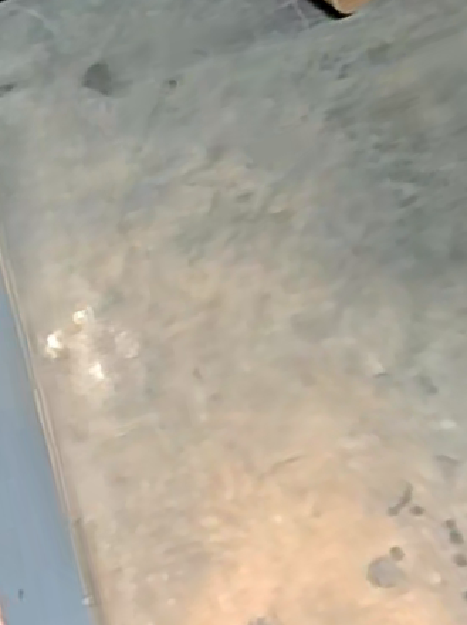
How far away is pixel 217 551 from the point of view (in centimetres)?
51.3

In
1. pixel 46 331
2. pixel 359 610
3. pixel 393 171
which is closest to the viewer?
pixel 359 610

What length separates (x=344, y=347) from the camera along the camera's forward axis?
573 mm

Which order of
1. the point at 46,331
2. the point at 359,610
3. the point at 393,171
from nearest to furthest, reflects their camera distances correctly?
1. the point at 359,610
2. the point at 46,331
3. the point at 393,171

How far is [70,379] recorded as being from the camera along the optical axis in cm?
55.8

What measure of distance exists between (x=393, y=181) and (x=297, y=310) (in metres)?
0.14

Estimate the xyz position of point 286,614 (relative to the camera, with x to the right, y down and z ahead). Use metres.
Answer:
(0.030, 0.173, 0.498)

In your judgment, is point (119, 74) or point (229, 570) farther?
point (119, 74)

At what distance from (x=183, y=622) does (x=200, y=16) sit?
496 mm

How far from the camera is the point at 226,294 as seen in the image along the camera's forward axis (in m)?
0.59

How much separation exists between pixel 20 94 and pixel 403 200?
330mm

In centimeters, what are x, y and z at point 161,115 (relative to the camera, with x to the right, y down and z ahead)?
(-5.9, -16.1, 66.0)

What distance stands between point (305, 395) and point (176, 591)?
0.483ft

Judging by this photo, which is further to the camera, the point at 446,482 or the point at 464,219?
the point at 464,219

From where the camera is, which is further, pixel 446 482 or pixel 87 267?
pixel 87 267

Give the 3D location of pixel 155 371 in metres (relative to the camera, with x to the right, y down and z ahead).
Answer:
(-0.053, 0.039, 0.561)

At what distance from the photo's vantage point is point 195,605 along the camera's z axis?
1.634ft

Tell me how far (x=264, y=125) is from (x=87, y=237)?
0.18 m

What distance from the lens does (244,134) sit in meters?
0.66

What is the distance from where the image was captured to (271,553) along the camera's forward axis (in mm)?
513

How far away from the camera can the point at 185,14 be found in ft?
2.35

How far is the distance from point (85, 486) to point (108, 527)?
0.097 feet

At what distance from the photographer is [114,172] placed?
632 millimetres
